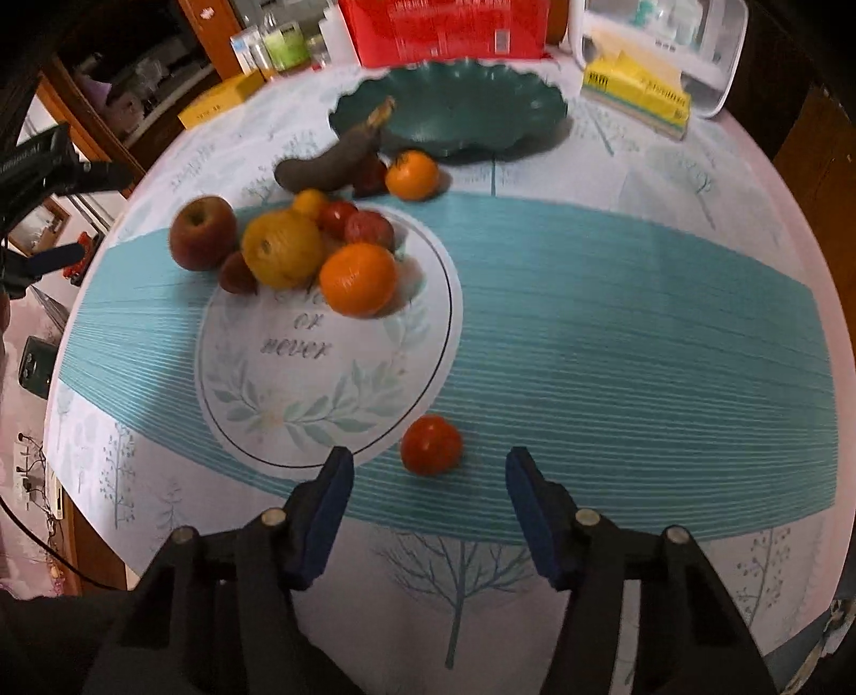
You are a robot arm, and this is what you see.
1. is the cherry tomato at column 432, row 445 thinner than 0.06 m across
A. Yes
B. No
A
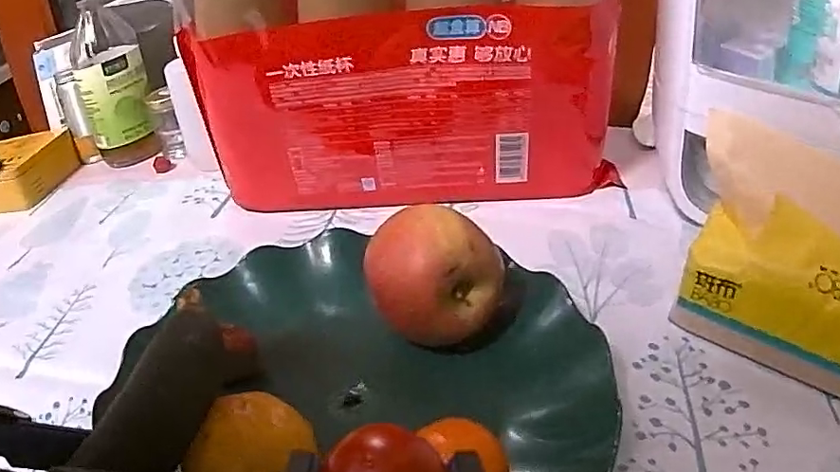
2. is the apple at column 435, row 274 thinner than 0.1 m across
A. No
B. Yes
B
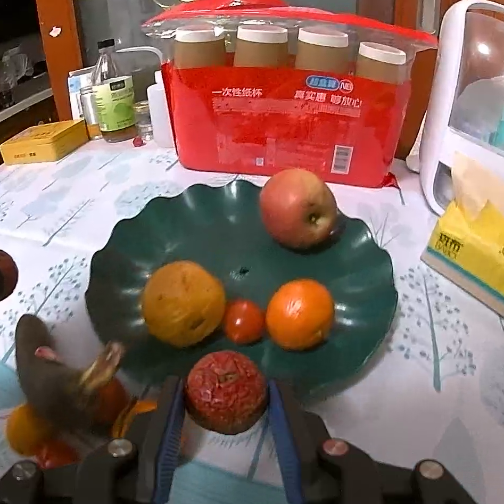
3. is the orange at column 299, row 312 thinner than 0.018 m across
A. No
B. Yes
A
